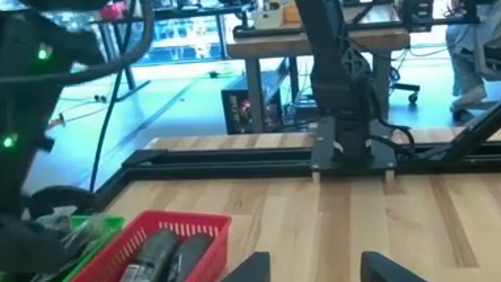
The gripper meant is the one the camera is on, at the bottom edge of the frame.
The camera's distance to the bins @ 203,268 comes out to 40.2 centimetres.
Measured left/right from the fingertips, the bins @ 203,268 sit 8.5 centimetres left.
